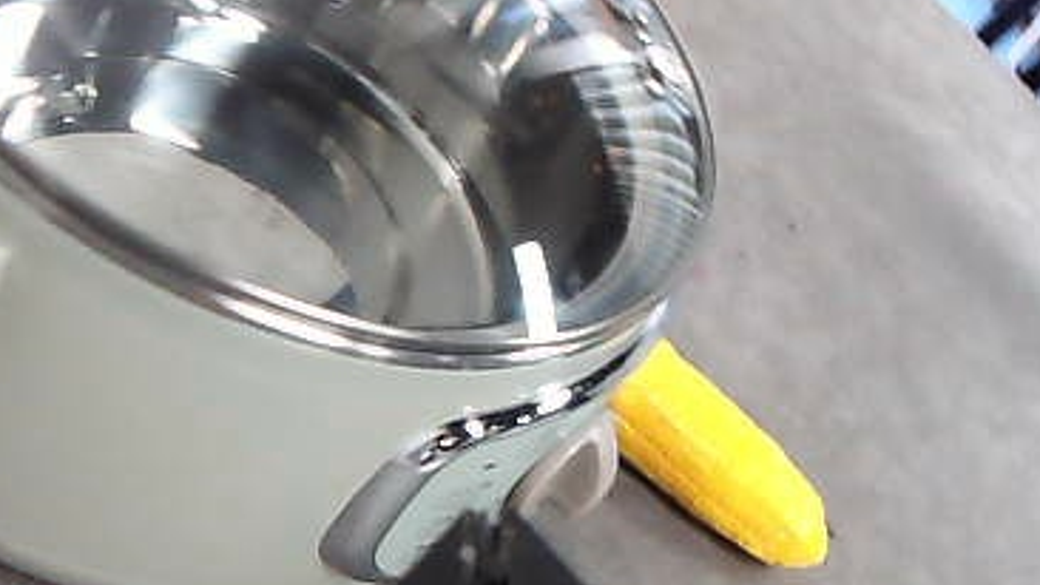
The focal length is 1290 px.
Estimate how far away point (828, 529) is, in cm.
51.9
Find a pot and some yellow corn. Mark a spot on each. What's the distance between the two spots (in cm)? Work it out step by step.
Pot: at (211, 180), depth ~ 45.8 cm
Yellow corn: at (689, 435), depth ~ 46.3 cm
Gap in the image plane ~ 19.3 cm
Depth gap = 46.3 - 45.8 = 0.5 cm
Distance = sqrt(gap in the image plane**2 + depth gap**2) = sqrt(19.3**2 + 0.5**2) = 19.3 cm
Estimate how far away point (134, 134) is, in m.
0.453
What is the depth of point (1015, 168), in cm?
82.6
